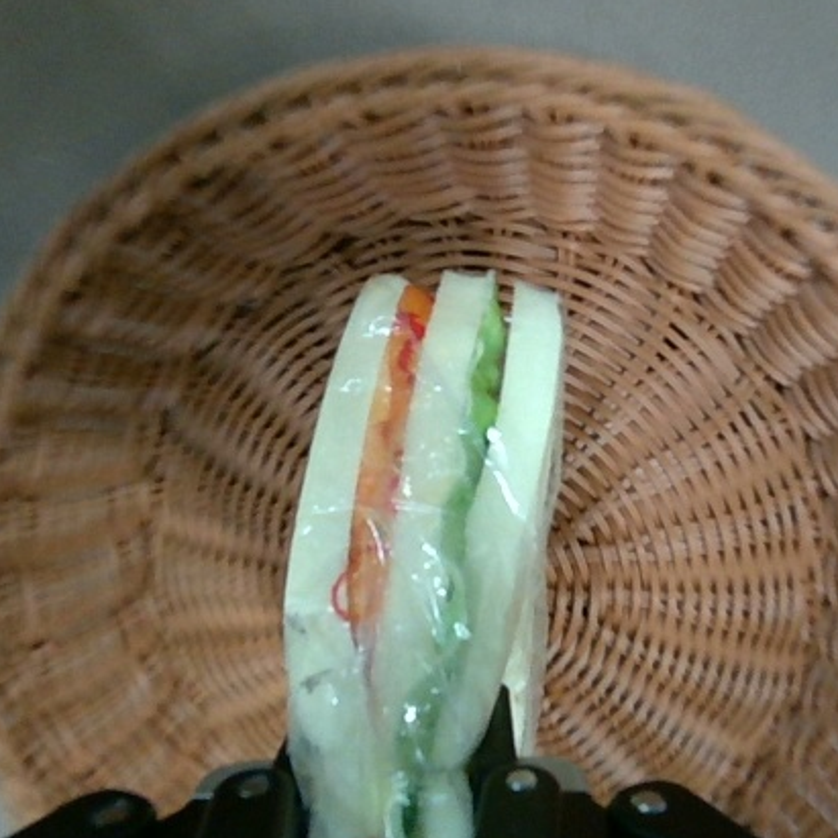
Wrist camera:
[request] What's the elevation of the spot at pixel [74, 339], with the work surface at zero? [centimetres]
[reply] 4.5 cm
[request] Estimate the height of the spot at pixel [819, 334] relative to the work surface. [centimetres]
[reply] 3.6 cm
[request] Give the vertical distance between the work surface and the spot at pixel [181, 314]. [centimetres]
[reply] 2.7 cm
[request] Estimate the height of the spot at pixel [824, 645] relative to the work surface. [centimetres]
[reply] 1.7 cm
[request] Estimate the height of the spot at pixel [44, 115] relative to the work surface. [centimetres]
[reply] 0.0 cm
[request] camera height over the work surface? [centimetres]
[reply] 24.9 cm
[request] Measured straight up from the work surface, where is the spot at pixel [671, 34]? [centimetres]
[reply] 0.0 cm
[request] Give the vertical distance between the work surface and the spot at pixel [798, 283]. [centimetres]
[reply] 4.1 cm
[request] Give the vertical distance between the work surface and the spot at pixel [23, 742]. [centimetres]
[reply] 4.9 cm
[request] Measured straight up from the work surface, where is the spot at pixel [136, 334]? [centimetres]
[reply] 3.2 cm
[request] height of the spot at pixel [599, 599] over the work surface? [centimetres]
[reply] 1.6 cm
